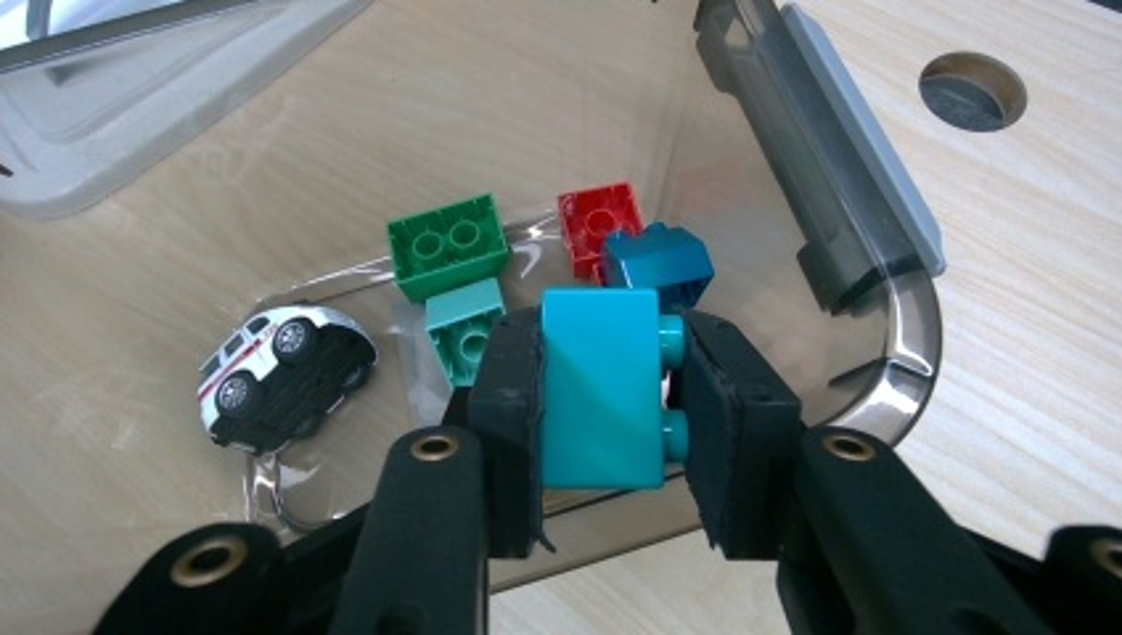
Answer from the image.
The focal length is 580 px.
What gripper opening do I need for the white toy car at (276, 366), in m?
0.06 m.

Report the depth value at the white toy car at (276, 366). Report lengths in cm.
21 cm.

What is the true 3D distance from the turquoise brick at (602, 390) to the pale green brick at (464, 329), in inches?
6 in.

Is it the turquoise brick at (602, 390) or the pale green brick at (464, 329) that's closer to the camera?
The turquoise brick.

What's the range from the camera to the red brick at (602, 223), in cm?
24 cm.

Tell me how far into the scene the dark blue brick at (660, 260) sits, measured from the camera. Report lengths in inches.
8 in.

